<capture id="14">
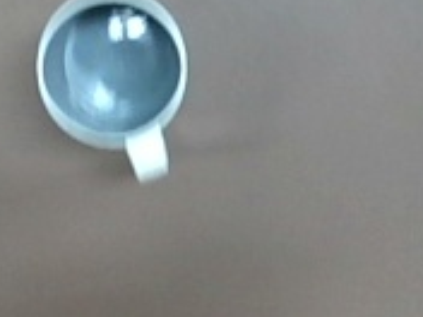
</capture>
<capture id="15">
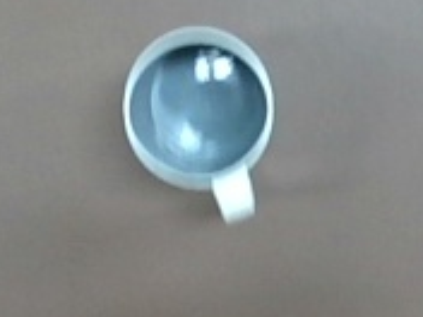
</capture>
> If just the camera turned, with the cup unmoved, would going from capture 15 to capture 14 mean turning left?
No.
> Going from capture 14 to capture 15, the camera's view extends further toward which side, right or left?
Left.
